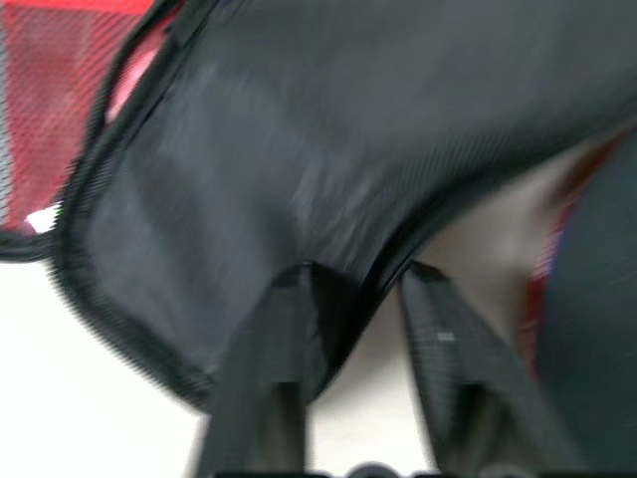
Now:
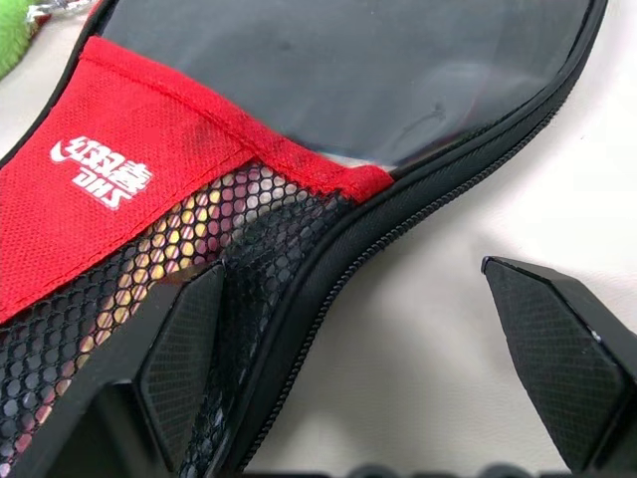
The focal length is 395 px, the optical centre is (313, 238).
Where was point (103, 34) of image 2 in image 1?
out of view
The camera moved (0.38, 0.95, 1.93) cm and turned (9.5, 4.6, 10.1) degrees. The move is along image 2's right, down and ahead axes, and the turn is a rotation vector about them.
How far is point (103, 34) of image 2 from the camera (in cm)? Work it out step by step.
Match in image 1: out of view, so can't triangulate
Depth: about 15.7 cm
